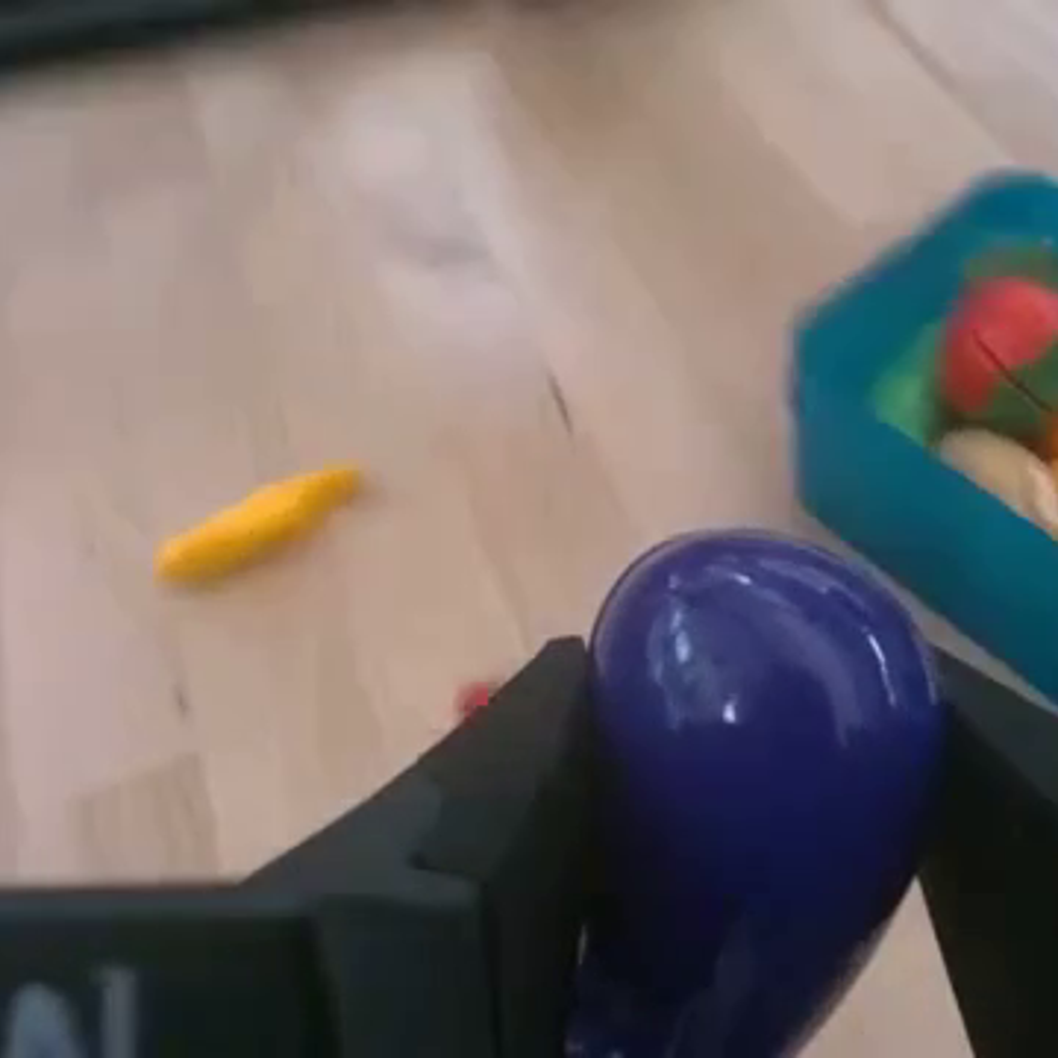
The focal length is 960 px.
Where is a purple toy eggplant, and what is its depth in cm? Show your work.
Position in the image: (771, 715)
Endpoints: (606, 791), (923, 809)
Span in pixels = √((923 - 606)² + (809 - 791)²) = 318 px
Physical span ≈ 2.8 cm
Distance from the camera = focal length × physical span / span in pixels = 960 × 2.8 / 318 = 8.5 cm
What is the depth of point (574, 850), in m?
0.08
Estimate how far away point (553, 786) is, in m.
0.07
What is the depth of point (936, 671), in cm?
9.0
